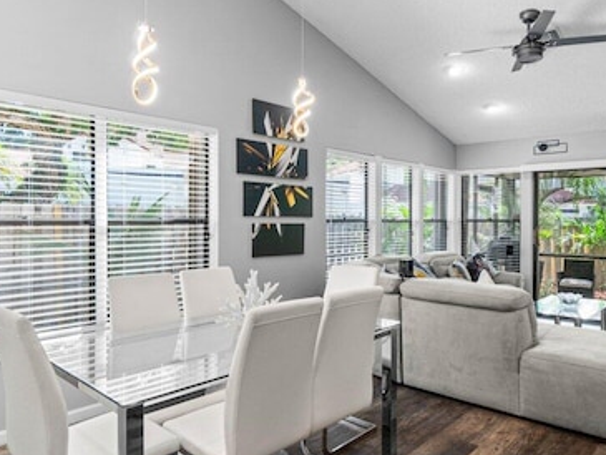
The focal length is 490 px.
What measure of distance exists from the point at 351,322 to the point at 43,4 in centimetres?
278

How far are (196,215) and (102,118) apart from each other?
1.08 m

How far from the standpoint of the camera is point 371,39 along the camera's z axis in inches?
200

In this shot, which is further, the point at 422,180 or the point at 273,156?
the point at 422,180

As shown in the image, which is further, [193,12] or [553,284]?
[553,284]

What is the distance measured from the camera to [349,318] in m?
2.20

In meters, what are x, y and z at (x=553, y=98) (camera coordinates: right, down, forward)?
(2.90, -1.49, 5.66)

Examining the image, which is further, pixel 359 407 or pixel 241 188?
pixel 241 188

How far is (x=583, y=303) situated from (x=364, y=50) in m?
3.53

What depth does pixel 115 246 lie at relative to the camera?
3552mm

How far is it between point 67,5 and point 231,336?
245 cm

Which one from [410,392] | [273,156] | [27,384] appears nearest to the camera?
[27,384]

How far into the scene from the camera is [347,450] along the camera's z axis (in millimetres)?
2889

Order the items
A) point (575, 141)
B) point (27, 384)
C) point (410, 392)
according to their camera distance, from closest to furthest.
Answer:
point (27, 384), point (410, 392), point (575, 141)

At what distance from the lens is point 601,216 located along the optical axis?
21.0 ft

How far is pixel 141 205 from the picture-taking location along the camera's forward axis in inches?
146

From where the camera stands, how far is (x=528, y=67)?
5030mm

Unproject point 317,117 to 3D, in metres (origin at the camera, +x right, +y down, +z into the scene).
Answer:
(0.15, -1.17, 5.11)

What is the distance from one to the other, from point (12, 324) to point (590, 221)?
6.84 meters

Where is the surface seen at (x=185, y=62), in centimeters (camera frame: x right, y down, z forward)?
(-95, -134, 389)

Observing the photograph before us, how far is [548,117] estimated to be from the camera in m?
6.16

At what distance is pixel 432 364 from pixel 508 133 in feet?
14.6

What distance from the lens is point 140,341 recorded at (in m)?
2.43
